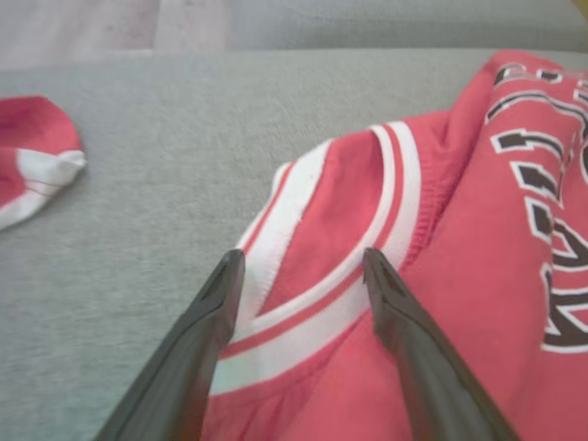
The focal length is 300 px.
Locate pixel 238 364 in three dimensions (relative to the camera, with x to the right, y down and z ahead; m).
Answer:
(-0.018, 0.046, 0.094)

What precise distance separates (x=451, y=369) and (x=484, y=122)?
0.358 feet

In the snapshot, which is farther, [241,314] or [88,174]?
[88,174]

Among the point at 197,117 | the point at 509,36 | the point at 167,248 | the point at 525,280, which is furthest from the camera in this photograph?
the point at 509,36

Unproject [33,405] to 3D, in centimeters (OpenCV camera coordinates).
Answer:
(-8.3, 5.9, 9.0)

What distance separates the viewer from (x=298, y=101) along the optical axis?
0.188 meters

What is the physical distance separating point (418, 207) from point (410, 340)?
6.0 centimetres

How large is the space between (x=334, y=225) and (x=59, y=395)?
0.358ft

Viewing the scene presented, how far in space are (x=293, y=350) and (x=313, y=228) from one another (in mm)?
44

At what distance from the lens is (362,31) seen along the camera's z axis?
15.01 inches

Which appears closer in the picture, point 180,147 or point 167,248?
point 167,248

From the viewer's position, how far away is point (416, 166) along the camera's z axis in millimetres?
122

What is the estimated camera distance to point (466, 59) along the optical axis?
0.248 m

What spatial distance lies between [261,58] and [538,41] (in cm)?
45.6

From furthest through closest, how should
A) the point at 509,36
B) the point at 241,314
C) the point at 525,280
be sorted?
1. the point at 509,36
2. the point at 241,314
3. the point at 525,280

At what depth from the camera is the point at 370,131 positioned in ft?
0.434

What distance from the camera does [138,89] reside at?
192mm

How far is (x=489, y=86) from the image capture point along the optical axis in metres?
0.144

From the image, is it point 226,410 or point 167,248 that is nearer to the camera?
point 226,410

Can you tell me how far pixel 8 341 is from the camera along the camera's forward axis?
10.1 centimetres

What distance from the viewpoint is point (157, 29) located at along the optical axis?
0.996 meters

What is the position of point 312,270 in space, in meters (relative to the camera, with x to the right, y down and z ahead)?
(0.007, 0.018, 0.109)

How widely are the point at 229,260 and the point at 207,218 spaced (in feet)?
0.133
